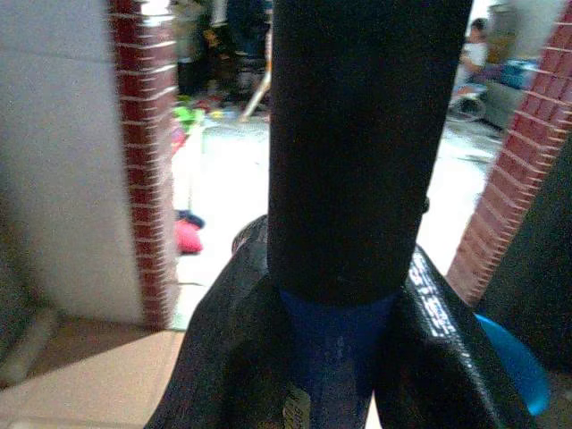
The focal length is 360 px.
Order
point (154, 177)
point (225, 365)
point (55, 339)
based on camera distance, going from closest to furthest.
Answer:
1. point (225, 365)
2. point (154, 177)
3. point (55, 339)

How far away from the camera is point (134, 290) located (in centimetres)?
101.1

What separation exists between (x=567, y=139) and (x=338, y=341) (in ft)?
3.117

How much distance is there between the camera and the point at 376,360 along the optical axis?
0.068 metres

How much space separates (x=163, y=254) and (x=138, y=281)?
106mm

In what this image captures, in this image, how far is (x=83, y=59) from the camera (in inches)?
27.77

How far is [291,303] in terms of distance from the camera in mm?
62

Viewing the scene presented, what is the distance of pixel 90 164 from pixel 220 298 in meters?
0.882

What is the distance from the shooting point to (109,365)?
37.34 inches

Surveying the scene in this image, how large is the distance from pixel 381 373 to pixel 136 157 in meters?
0.824

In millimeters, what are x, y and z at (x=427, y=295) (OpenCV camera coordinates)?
(25, 15, 63)

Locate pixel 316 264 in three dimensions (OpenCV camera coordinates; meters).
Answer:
(0.005, 0.009, 0.057)

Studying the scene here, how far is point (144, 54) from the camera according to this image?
69.1 centimetres

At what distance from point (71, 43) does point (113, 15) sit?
0.107 m

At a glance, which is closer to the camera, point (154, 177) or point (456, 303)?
point (456, 303)

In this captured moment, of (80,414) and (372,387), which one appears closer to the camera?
(372,387)

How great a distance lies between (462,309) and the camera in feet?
0.205

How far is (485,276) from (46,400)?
1135 millimetres

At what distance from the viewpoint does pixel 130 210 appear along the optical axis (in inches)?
34.39

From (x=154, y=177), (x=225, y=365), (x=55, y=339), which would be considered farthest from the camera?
(x=55, y=339)

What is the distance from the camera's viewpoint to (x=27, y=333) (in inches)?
37.05

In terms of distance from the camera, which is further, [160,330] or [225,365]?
[160,330]

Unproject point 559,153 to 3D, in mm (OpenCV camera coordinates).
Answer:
(603, -122, 794)
